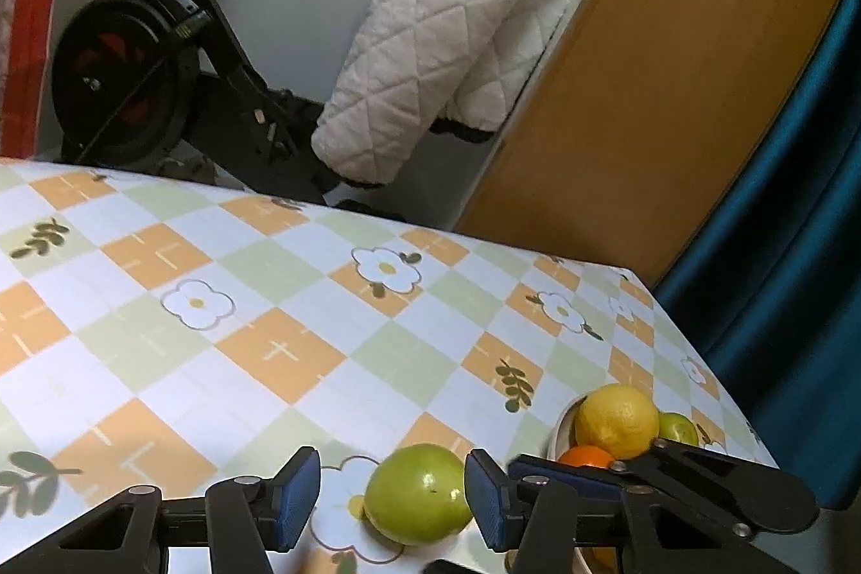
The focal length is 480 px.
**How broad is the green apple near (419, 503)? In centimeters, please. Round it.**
5 cm.

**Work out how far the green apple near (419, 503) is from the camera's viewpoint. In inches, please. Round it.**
7 in.

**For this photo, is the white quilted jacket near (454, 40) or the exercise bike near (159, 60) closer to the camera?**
The white quilted jacket.

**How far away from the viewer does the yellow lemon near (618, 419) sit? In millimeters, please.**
264 mm.

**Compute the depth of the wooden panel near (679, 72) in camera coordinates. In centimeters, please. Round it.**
47 cm.

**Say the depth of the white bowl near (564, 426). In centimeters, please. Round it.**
28 cm.

